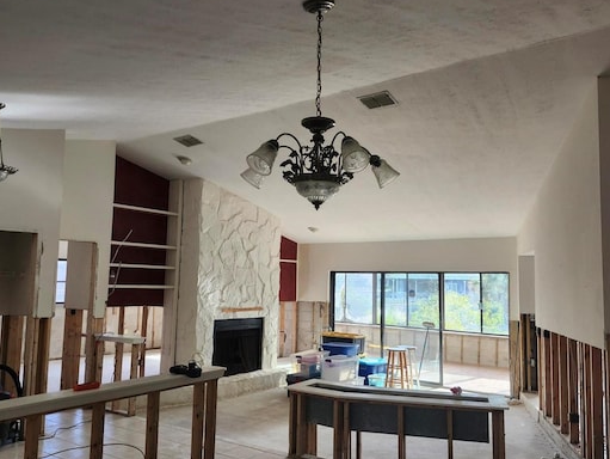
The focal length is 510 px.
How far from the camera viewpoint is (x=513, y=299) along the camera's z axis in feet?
27.6

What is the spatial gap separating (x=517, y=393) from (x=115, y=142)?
7229mm

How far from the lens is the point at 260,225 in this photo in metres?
9.11

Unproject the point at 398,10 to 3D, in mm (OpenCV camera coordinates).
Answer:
(507, -1189, 2741)

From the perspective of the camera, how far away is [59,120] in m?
4.87

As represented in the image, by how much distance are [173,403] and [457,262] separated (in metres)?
5.26

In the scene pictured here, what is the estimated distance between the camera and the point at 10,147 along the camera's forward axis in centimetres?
506

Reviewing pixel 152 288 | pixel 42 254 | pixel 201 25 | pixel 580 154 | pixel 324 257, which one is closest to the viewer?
pixel 201 25

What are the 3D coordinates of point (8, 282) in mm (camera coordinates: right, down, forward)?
(-3253, 586, 5707)

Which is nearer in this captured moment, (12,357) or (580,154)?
(580,154)

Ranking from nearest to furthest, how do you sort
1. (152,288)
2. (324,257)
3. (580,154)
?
(580,154) → (152,288) → (324,257)

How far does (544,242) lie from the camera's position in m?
6.01

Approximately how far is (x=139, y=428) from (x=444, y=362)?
7.27 meters

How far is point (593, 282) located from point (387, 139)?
2561 mm

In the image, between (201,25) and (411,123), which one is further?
(411,123)

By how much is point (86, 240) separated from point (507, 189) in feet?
18.0

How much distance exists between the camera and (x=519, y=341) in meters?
8.17

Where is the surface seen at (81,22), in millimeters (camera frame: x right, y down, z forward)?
(-1071, -995, 2487)

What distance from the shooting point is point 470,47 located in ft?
11.4

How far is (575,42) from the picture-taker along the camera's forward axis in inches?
135

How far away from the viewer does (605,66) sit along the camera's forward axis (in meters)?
3.71

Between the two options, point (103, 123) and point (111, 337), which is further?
point (111, 337)

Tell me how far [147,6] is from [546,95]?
334 centimetres
